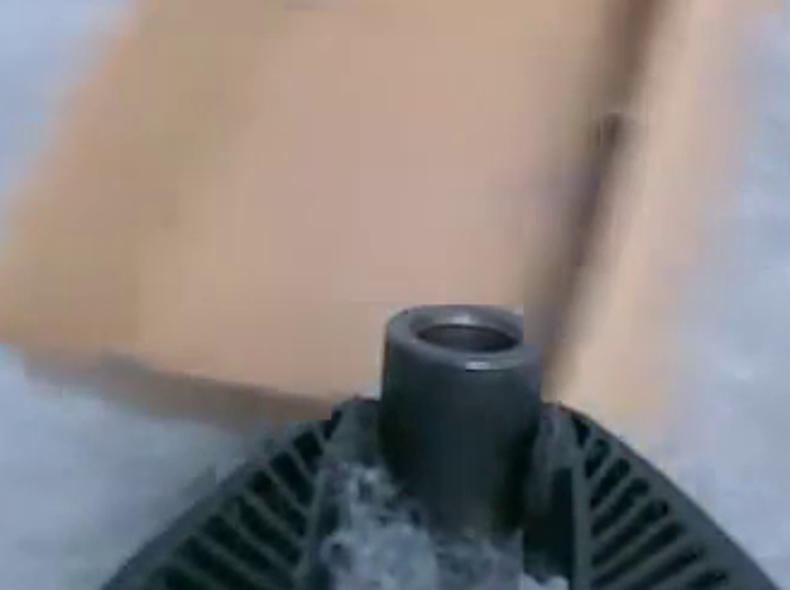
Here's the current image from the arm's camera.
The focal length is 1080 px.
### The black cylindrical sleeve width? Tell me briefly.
About 0.017 m.

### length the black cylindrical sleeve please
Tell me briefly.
Probably 0.026 m.

